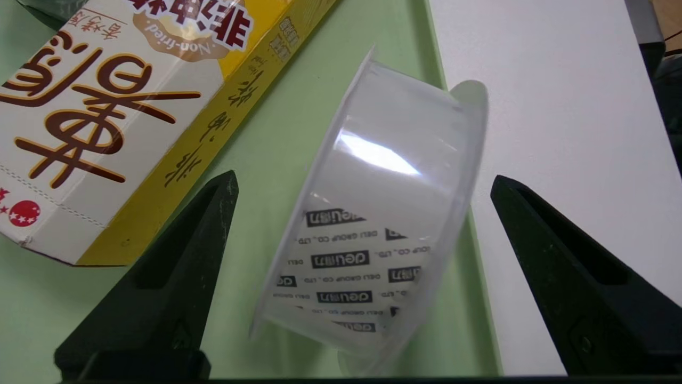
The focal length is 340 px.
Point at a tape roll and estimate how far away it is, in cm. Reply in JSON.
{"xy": [365, 248], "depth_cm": 7.7}
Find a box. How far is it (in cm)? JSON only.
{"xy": [131, 96], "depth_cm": 11.5}
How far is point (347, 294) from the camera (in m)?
0.082
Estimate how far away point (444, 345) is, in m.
0.164
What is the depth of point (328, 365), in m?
0.158
